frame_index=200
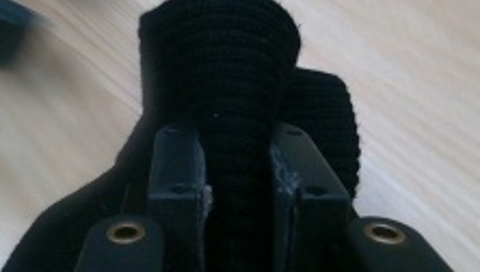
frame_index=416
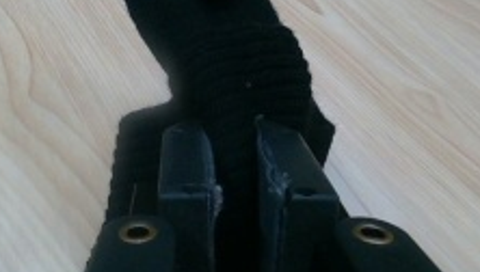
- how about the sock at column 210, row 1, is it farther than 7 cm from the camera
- Yes
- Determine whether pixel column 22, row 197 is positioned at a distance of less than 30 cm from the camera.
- Yes
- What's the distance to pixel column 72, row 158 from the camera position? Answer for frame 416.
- 21.0 cm
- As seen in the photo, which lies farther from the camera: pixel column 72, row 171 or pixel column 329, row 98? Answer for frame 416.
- Pixel column 329, row 98
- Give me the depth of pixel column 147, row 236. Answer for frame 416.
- 6.9 cm
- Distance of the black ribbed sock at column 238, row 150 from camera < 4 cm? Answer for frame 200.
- No
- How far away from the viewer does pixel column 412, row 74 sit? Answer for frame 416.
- 25.7 cm
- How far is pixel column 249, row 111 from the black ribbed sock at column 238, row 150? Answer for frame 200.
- 0.9 cm
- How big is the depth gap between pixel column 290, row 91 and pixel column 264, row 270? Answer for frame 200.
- 2.7 cm
